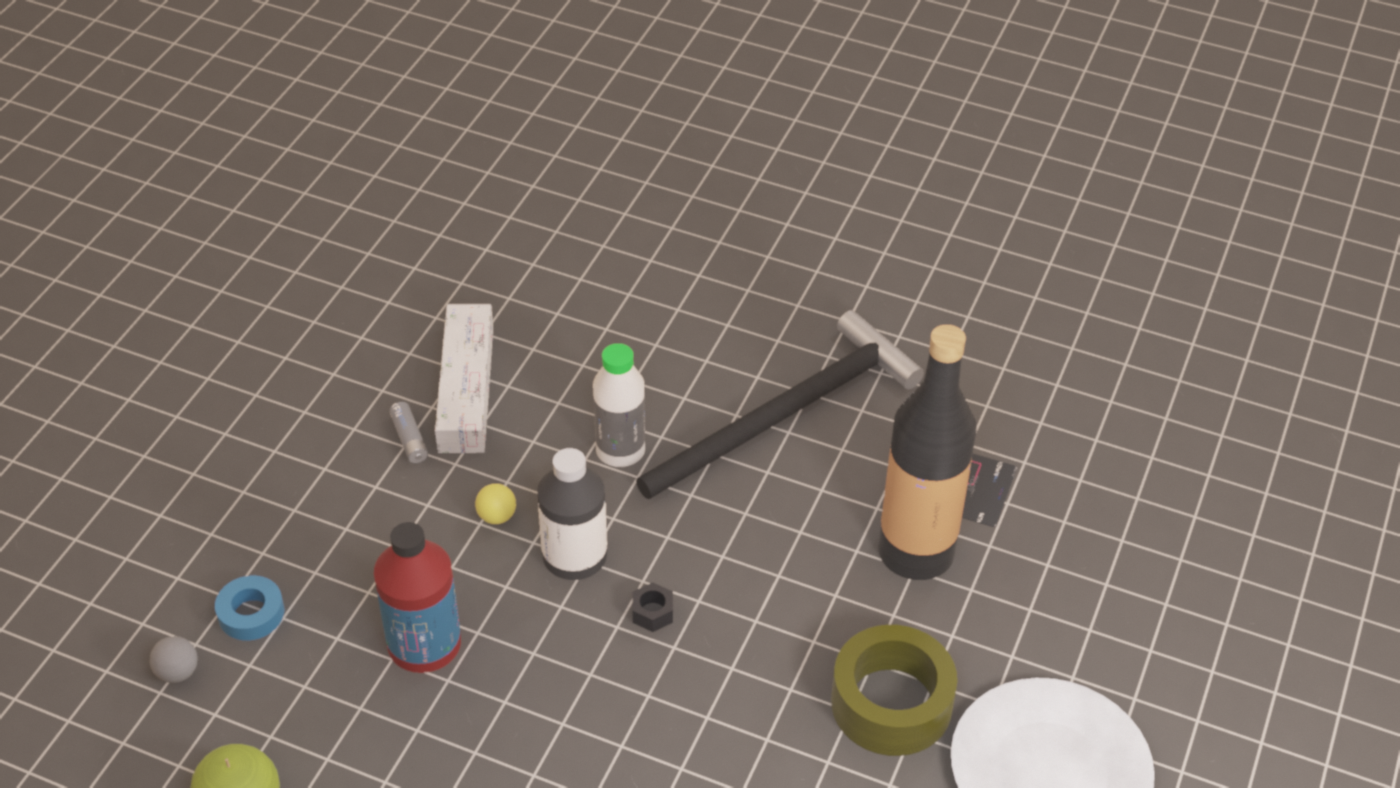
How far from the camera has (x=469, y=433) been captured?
1990 mm

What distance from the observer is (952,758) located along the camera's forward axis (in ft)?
5.75

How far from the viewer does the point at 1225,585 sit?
190.9cm

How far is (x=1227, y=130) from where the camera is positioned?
2375mm

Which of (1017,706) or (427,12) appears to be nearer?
(1017,706)

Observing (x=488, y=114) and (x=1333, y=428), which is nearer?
(x=1333, y=428)

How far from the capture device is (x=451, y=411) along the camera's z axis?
78.85 inches

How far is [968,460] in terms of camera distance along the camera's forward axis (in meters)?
1.80

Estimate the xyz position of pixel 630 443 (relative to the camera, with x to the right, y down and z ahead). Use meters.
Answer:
(-0.070, 0.050, 1.980)

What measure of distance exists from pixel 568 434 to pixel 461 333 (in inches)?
6.47

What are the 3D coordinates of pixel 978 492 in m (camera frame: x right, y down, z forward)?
(0.282, 0.100, 1.984)

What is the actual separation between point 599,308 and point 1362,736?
35.51 inches

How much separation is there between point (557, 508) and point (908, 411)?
34.0cm

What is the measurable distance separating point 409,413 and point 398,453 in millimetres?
44

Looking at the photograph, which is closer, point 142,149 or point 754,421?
point 754,421

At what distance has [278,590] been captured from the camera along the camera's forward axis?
1.87 metres

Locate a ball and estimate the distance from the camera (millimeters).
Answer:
[173, 659], 1790 millimeters

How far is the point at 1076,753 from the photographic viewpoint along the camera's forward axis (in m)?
1.77
